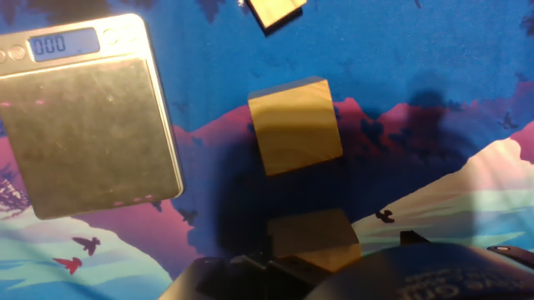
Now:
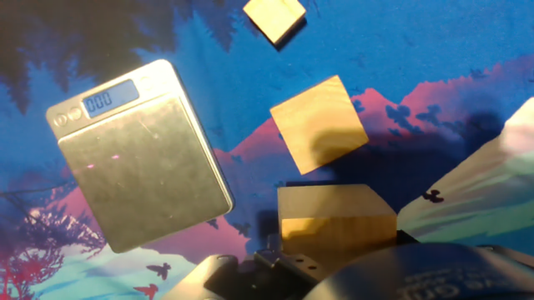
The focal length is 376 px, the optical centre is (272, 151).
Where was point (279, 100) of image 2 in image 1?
[256, 89]
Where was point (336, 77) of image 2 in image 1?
[325, 81]
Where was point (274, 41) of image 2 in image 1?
[265, 25]
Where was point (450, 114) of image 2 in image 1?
[420, 141]
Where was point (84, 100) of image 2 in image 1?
[31, 39]
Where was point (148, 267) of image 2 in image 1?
[74, 238]
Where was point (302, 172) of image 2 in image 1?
[268, 173]
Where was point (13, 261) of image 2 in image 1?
out of view
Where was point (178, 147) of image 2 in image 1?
[135, 116]
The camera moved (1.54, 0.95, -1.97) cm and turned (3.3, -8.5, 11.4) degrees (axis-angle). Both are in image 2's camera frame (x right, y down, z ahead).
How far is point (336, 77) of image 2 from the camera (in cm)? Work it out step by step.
Match in image 1: (325, 81)
Lens distortion: small
Corrected for the turn = (325, 81) rotated by (-3.3, 8.5, -11.4) degrees = (369, 87)
Disparity in x = 369 - 336 = 33 px
Pixels from centre = 369 - 272 = 97 px
Depth = (focal length * move right - pixels from centre * move ahead) / disparity = (376 * 1.54 - 97 * (-1.97)) / 33 = (579.04 - (-191.09)) / 33 = 770.13 / 33 = 23.3 cm
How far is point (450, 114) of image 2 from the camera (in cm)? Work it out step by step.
Match in image 1: (420, 141)
Lens distortion: small
Corrected for the turn = (420, 141) rotated by (-3.3, 8.5, -11.4) degrees = (485, 126)
Disparity in x = 485 - 450 = 35 px
Pixels from centre = 485 - 272 = 213 px
Depth = (focal length * move right - pixels from centre * move ahead) / disparity = (376 * 1.54 - 213 * (-1.97)) / 35 = (579.04 - (-419.61)) / 35 = 998.65 / 35 = 28.5 cm
